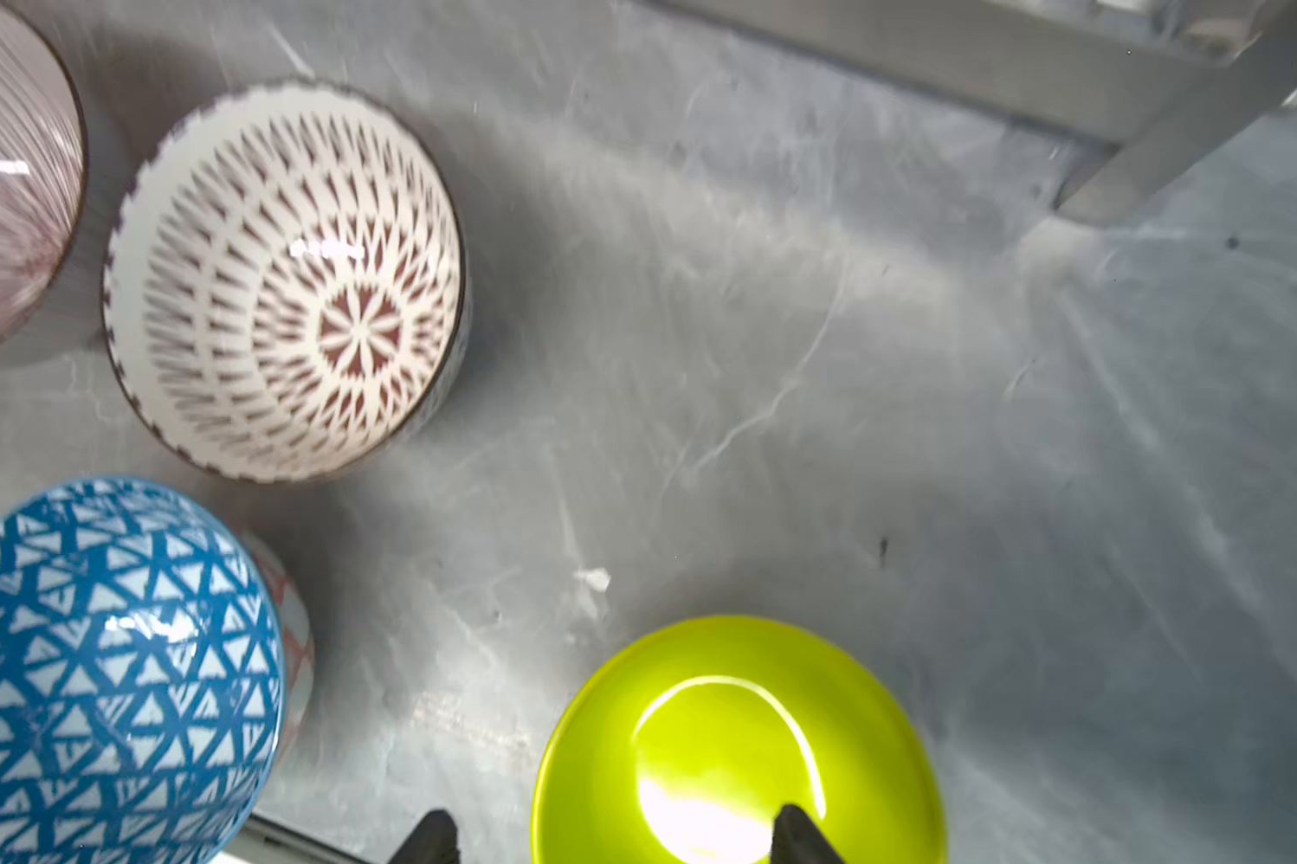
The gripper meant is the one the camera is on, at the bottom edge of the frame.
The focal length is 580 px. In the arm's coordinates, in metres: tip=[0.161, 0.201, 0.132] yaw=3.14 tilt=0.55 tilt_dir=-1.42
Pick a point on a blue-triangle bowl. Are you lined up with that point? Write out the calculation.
Blue-triangle bowl: at (100, 684)
Where the gripper would land: (647, 688)
Error right in the image ≈ -0.198 m
Error up in the image ≈ -0.002 m
Image right, in the arm's axes = (cos(yaw), sin(yaw)) = (cos(3.14), sin(3.14)) = (-1.000, 0.002)
Image up, in the arm's axes = (-sin(yaw), cos(yaw)) = (-0.002, -1.000)
Move = error right × image right + error up × image up = -0.198 × (-1.000, 0.002) + (-0.002) × (-0.002, -1.000) = (0.198, 0.002) m
New position = tip + move = (0.161, 0.201) + (0.198, 0.002) = (0.359, 0.203) m
Distance to move = √(0.198² + 0.002²) = 0.198 m
Lined up (within 0.02 m)? 0.198 ≥ 0.02, so no
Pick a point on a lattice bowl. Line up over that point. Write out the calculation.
Lattice bowl: at (282, 280)
Where the gripper would land: (647, 688)
Error right in the image ≈ -0.141 m
Error up in the image ≈ 0.141 m
Image right, in the arm's axes = (cos(yaw), sin(yaw)) = (cos(3.14), sin(3.14)) = (-1.000, 0.002)
Image up, in the arm's axes = (-sin(yaw), cos(yaw)) = (-0.002, -1.000)
Move = error right × image right + error up × image up = -0.141 × (-1.000, 0.002) + 0.141 × (-0.002, -1.000) = (0.141, -0.141) m
New position = tip + move = (0.161, 0.201) + (0.141, -0.141) = (0.302, 0.060) m
Distance to move = √(0.141² + (-0.141)²) = 0.199 m
Already lined up (within 0.02 m)? 0.199 ≥ 0.02, so no
